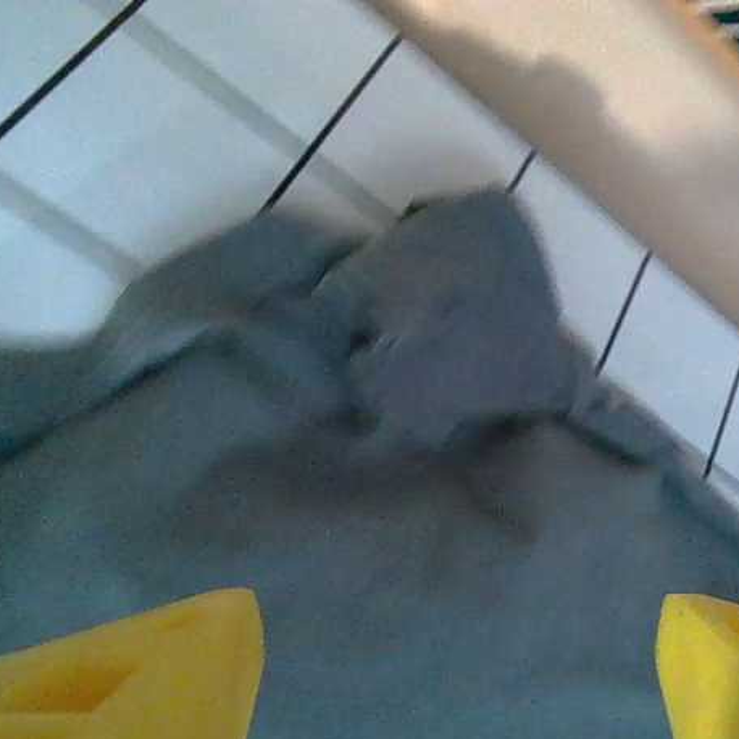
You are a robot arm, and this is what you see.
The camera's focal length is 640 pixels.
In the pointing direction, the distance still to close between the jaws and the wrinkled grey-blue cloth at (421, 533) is 5.7in.
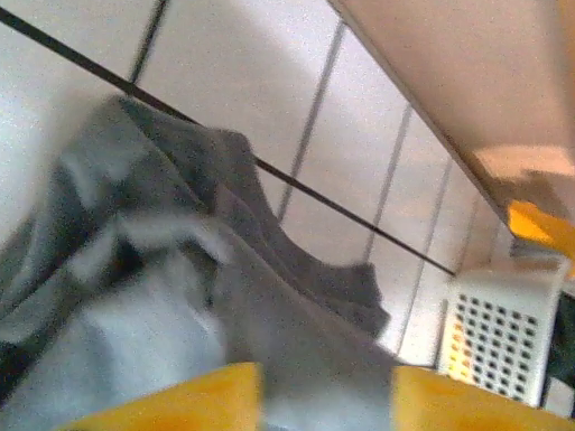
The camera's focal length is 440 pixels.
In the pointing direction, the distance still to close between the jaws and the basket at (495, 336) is 9.9in.
